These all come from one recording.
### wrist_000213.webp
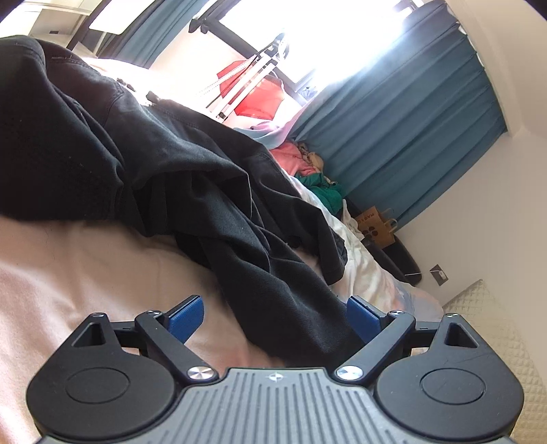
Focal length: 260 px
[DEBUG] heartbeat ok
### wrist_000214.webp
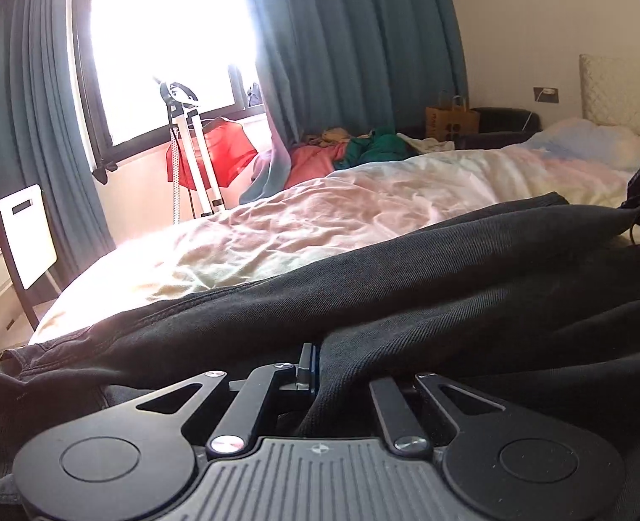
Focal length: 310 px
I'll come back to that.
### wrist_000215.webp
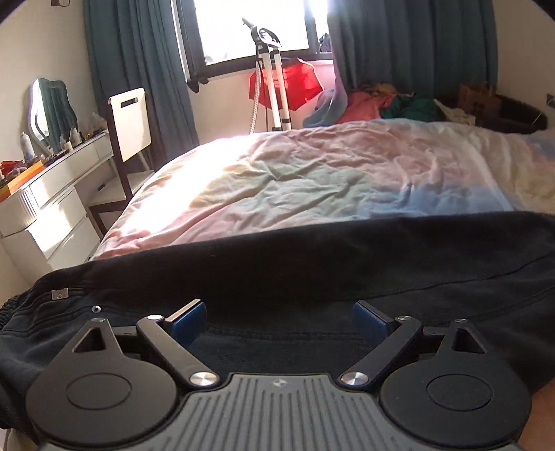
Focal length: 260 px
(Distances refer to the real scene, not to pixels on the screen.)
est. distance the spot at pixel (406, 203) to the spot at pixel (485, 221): 16 centimetres
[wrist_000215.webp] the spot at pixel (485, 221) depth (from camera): 27 centimetres
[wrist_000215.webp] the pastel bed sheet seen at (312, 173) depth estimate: 53 centimetres
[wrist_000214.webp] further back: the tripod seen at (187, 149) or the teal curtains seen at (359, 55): The teal curtains
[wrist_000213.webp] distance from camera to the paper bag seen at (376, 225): 187 centimetres
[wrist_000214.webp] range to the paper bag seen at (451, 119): 157 centimetres
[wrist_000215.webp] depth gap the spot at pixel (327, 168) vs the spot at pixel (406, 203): 13 centimetres
